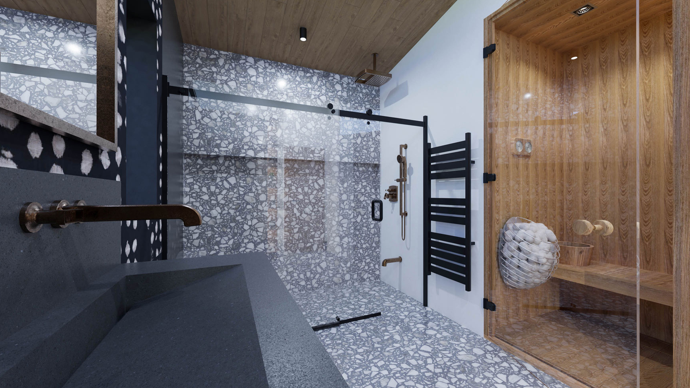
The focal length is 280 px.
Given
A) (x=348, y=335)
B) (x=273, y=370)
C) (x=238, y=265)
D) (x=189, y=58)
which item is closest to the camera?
(x=273, y=370)

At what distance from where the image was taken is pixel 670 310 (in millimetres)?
1026

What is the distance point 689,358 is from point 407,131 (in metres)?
2.28

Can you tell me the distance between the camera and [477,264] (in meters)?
1.99

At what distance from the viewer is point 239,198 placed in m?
2.25

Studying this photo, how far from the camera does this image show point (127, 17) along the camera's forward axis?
135cm

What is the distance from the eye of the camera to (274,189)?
2092 mm

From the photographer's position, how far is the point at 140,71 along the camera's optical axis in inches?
54.8

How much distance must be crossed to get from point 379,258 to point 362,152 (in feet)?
3.94

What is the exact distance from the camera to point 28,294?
20.1 inches

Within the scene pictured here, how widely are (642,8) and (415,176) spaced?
182 centimetres

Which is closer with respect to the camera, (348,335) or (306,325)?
(306,325)

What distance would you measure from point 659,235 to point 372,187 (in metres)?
2.25

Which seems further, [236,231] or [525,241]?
[236,231]

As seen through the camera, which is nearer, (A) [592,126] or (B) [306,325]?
(B) [306,325]

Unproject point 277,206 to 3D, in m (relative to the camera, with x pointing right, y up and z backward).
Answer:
(-0.49, -0.09, -2.10)

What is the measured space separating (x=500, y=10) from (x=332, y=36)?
1348 millimetres

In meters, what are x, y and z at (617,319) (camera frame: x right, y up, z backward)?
(1.19, -0.54, -1.19)

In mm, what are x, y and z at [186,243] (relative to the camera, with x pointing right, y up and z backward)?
(-1115, -348, -2039)

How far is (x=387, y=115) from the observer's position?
3.30 meters

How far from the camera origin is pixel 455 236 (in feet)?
7.08

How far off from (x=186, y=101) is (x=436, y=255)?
229 centimetres

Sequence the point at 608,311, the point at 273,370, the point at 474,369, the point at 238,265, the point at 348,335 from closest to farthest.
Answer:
the point at 273,370, the point at 238,265, the point at 608,311, the point at 474,369, the point at 348,335
